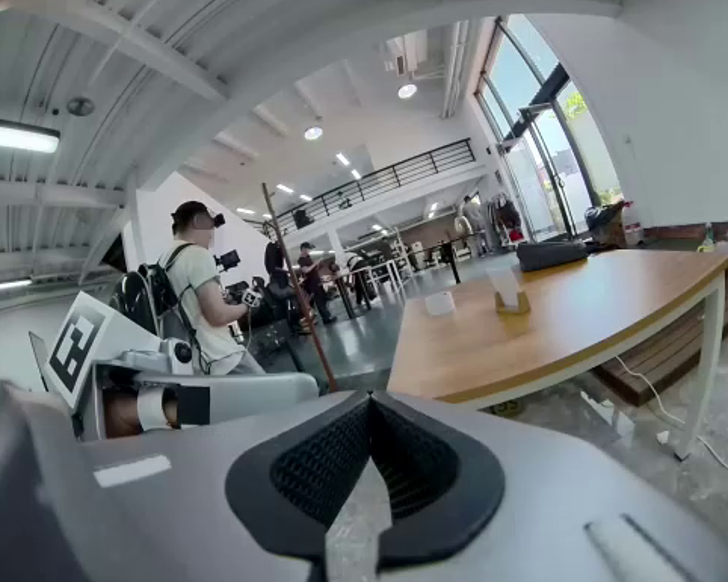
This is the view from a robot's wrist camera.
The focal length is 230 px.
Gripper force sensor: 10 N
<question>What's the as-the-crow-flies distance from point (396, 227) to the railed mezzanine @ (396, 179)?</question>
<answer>approx. 1.45m</answer>
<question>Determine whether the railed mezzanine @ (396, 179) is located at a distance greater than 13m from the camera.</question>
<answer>no</answer>
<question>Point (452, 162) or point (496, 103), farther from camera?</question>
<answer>point (452, 162)</answer>
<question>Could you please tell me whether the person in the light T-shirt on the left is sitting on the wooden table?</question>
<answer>No, they aren't.</answer>
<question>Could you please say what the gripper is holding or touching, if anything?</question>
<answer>A pale, translucent object, perhaps plastic.</answer>
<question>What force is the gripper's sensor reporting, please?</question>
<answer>10 N</answer>
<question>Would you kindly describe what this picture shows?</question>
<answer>A wide-angle view from a gripper shows a bright, high-ceilinged workshop with a wooden-topped table on the right, a person wearing a backpack and head-mounted gear on the left, and other people working in the background beneath a railed upper level.</answer>
